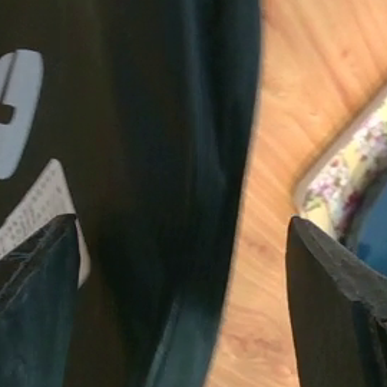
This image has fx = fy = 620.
<question>Quick one: depth of the surface at (x=166, y=122), in mm? Roughly is fine. Number only.</question>
<answer>159</answer>
<question>Roughly how far is the surface at (x=233, y=284) from the surface at (x=10, y=32) in the actual scene, in mm? Roughly is fine. Number only.</question>
<answer>330</answer>
<question>Find out if the surface at (x=313, y=268) is farther than 300 mm from the camera
Reply YES or NO.</question>
<answer>NO</answer>
<question>So how far away from us is the surface at (x=135, y=188) in this picture, in mm? Roughly is fine. Number only.</question>
<answer>167</answer>
